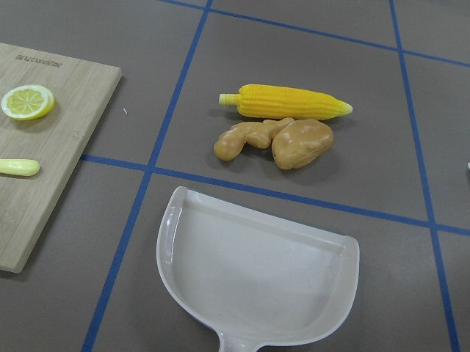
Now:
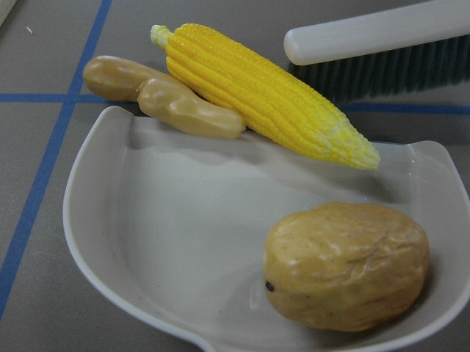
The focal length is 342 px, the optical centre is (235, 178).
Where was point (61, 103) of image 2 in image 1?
[143, 172]
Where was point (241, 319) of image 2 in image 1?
[230, 322]
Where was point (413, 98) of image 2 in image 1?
[360, 204]
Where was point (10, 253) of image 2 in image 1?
[113, 264]
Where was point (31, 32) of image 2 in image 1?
[126, 113]
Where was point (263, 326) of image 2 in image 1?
[240, 328]
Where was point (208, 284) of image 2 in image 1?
[216, 300]
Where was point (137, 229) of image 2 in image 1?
[182, 263]
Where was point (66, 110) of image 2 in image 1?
[146, 177]
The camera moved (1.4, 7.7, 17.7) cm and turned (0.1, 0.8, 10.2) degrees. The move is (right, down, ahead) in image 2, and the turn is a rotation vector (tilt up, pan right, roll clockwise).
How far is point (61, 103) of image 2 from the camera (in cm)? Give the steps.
Same point in image 1: (143, 172)
Lens distortion: small
With the camera's turn undone = (143, 172) rotated by (-0.1, -0.8, -10.2) degrees = (138, 189)
Parallax in y = 189 - 103 = 86 px
Pixels from centre = 189 - 178 = 11 px
Depth = (focal length * move down - pixels from centre * move ahead) / parallax = (342 * 7.7 - 11 * 17.7) / 86 = (2633.4 - 194.7) / 86 = 2438.7 / 86 = 28.4 cm
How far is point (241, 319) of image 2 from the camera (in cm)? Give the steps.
Same point in image 1: (230, 322)
Lens distortion: small
With the camera's turn undone = (230, 322) rotated by (-0.1, -0.8, -10.2) degrees = (251, 322)
Parallax in x = 251 - 241 = 10 px
Pixels from centre = 251 - 235 = 16 px
Depth = (focal length * move right - pixels from centre * move ahead) / parallax = (342 * 1.4 - 16 * 17.7) / 10 = (478.8 - 283.2) / 10 = 195.6 / 10 = 19.6 cm
